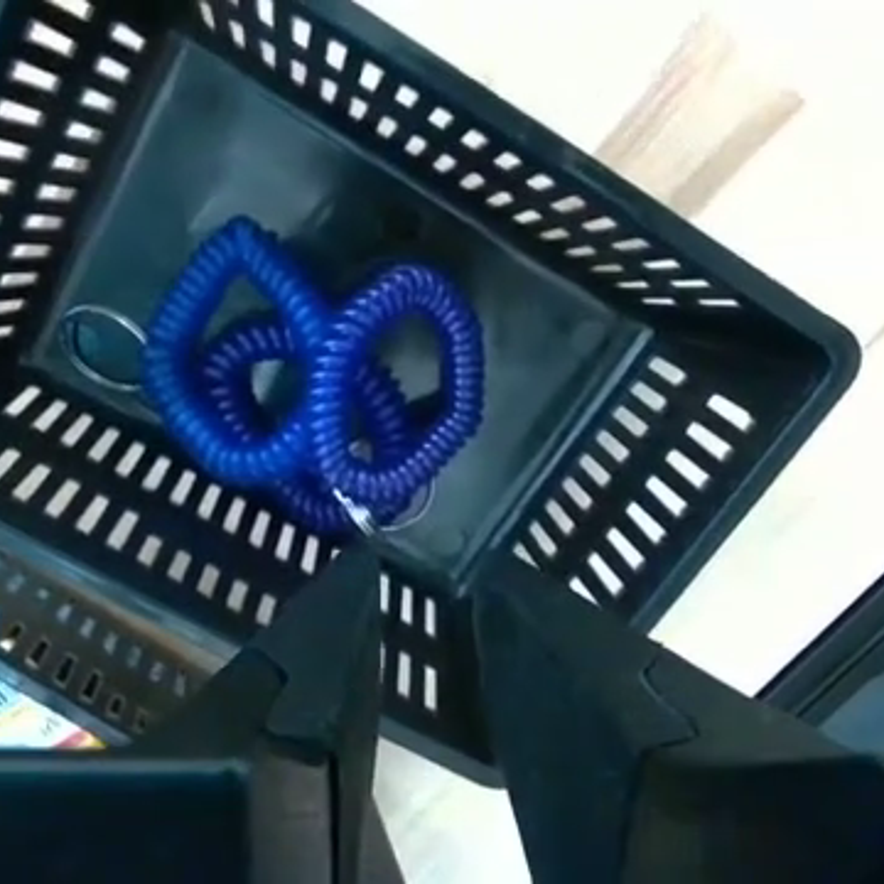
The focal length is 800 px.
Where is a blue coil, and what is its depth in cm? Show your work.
Position in the image: (295, 455)
Edges: (169, 293), (460, 446)
Apparent size = √((460 − 169)² + (446 − 293)²) = 329 px
Physical size ≈ 7.4 cm
Distance from the camera = focal length × physical size ÷ apparent size = 800 × 7.4 ÷ 329 = 18.0 cm
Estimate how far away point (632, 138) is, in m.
0.178
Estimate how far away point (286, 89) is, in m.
0.170
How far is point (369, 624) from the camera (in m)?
0.082
